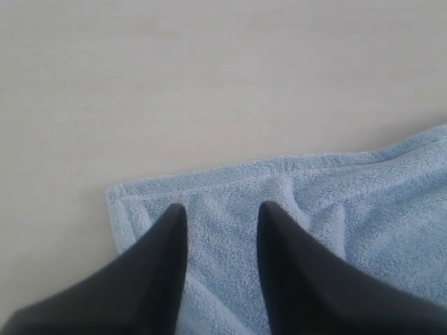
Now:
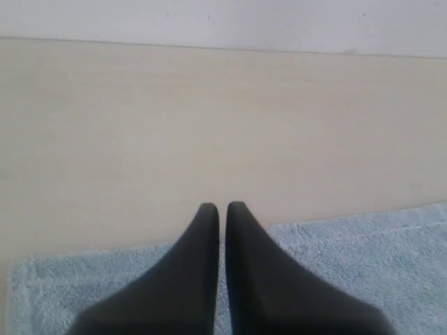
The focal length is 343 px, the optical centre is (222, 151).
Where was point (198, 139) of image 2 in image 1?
[284, 61]
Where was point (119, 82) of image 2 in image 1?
[219, 23]
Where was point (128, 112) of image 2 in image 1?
[228, 44]
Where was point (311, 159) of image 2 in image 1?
[383, 72]
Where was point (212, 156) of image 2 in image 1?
[297, 73]
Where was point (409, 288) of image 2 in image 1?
out of view
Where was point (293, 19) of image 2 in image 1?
out of view
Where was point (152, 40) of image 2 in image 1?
out of view
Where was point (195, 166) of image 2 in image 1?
[283, 80]
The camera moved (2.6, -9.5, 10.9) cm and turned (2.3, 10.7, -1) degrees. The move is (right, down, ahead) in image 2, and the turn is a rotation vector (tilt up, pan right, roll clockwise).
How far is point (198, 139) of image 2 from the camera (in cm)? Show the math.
Match in image 1: (284, 61)
Lens distortion: small
Without the rotation = (284, 61) rotated by (-2.3, -10.7, 1) degrees = (220, 77)
Disparity in y = 77 - 139 = -62 px
Pixels from centre = 77 - 151 = -74 px
Depth = (focal length * move down - pixels from centre * move ahead) / disparity = (343 * (-9.5) - (-74) * 10.9) / (-62) = (-3258.5 - (-806.6)) / (-62) = -2451.9 / (-62) = 39.5 cm
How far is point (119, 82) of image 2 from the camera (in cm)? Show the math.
Match in image 1: (219, 23)
Lens distortion: small
Without the rotation = (219, 23) rotated by (-2.3, -10.7, 1) degrees = (157, 36)
Disparity in y = 36 - 82 = -46 px
Pixels from centre = 36 - 151 = -115 px
Depth = (focal length * move down - pixels from centre * move ahead) / disparity = (343 * (-9.5) - (-115) * 10.9) / (-46) = (-3258.5 - (-1253.5)) / (-46) = -2005 / (-46) = 43.6 cm
